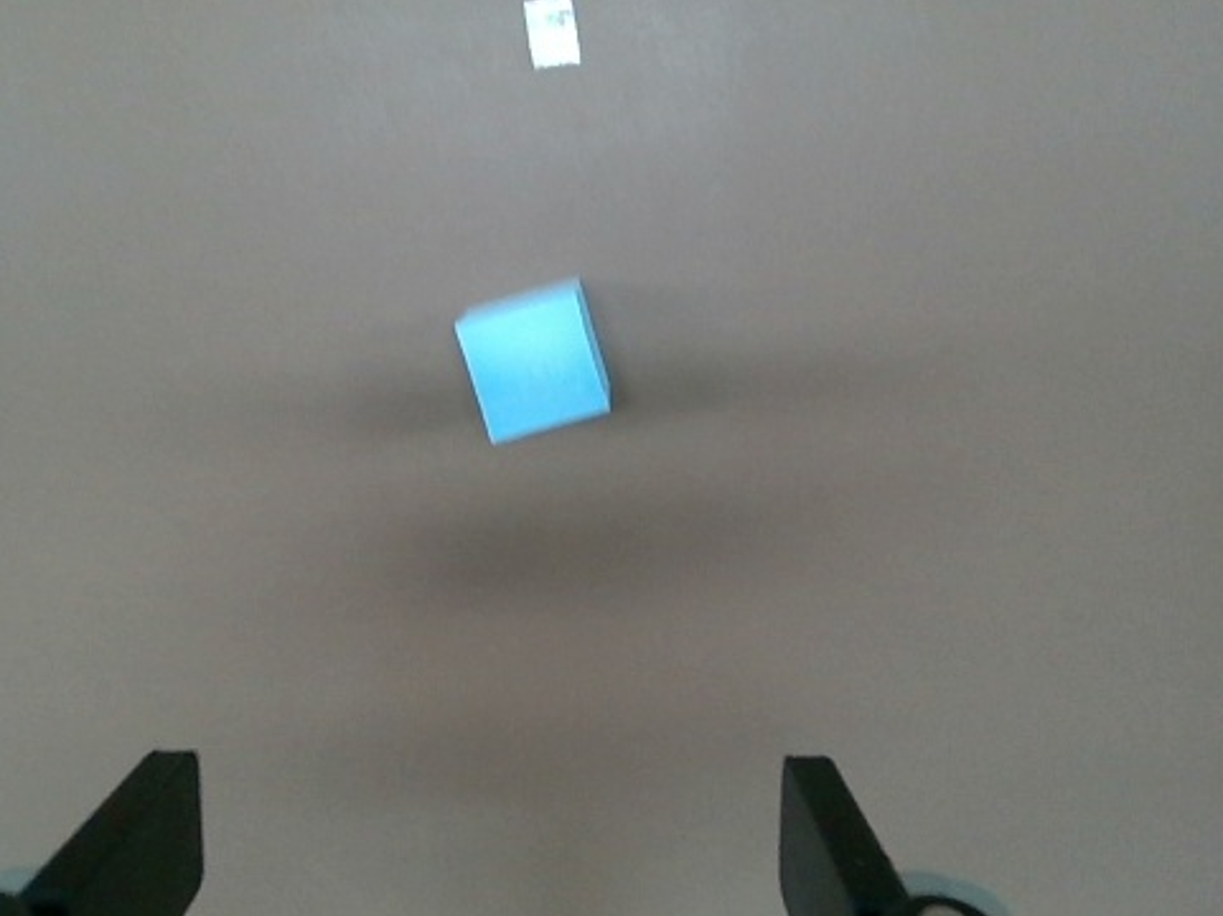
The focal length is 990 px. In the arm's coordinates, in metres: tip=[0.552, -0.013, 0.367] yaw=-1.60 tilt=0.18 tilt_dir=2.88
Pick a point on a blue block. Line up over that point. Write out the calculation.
Blue block: at (530, 342)
Spot straight below the gripper: (561, 362)
Gap right in the image ≈ -0.015 m
Gap up in the image ≈ 0.010 m
Image right, in the arm's axes = (cos(yaw), sin(yaw)) = (cos(-1.60), sin(-1.60)) = (-0.029, -1.000)
Image up, in the arm's axes = (-sin(yaw), cos(yaw)) = (1.000, -0.029)
Move = gap right · image right + gap up · image up = -0.015 · (-0.029, -1.000) + 0.010 · (1.000, -0.029) = (0.010, 0.015) m
New position = tip + move = (0.552, -0.013) + (0.010, 0.015) = (0.562, 0.002) m
Distance to move = √(0.010² + 0.015²) = 0.018 m
Lined up before moving (within 0.02 m)? 0.018 < 0.02, so yes
